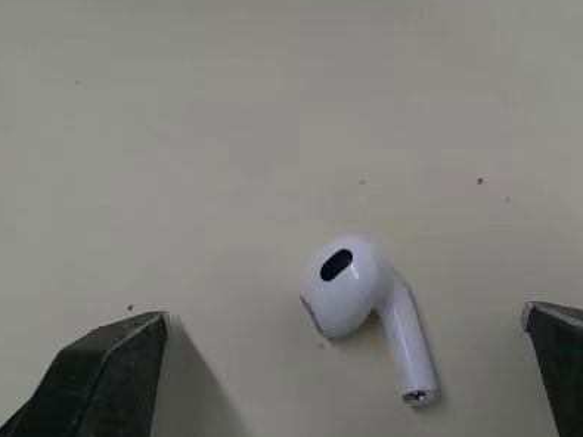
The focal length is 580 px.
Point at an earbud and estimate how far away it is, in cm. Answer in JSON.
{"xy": [350, 282], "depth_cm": 10.1}
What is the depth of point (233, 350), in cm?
10.6
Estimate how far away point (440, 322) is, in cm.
10.6
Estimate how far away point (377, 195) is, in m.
0.114
